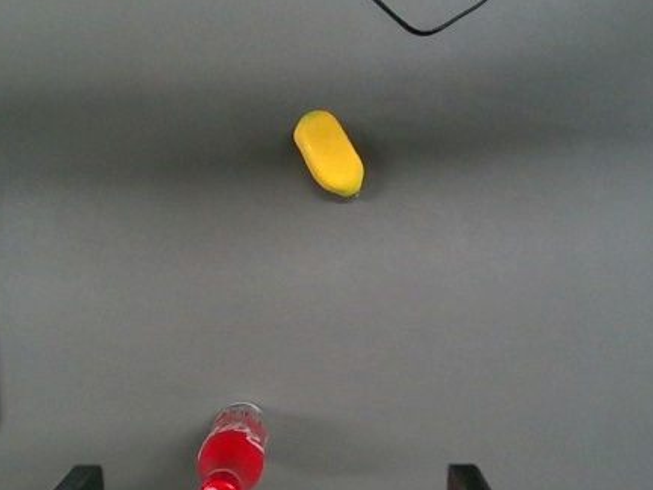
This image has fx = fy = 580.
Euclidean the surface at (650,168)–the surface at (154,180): 19.6 inches
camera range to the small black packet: Not found
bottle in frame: True
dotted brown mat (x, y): Not visible
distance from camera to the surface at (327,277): 22.6 inches
